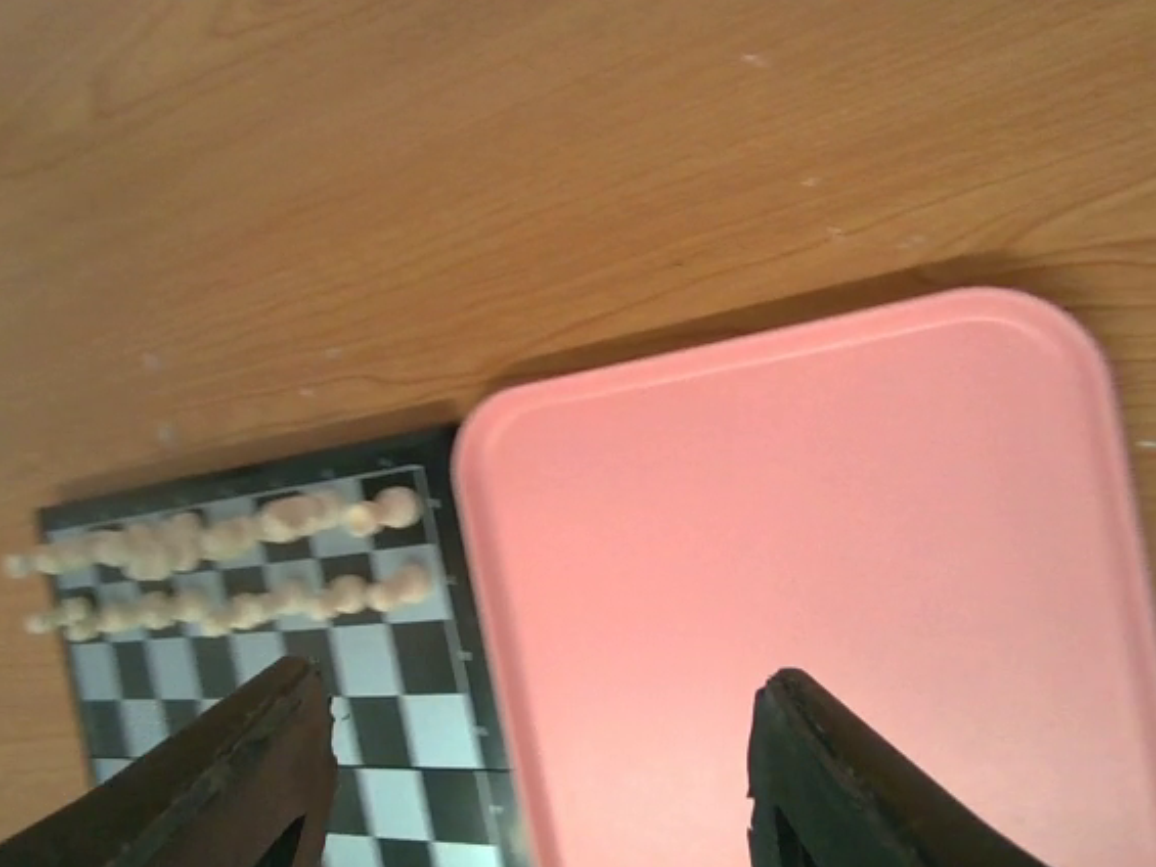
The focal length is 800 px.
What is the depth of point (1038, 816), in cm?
25.1
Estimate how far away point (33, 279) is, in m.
0.454
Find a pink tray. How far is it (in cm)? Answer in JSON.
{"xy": [876, 499], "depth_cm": 26.4}
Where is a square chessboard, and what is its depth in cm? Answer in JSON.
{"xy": [426, 827], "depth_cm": 34.3}
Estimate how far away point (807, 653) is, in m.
0.278
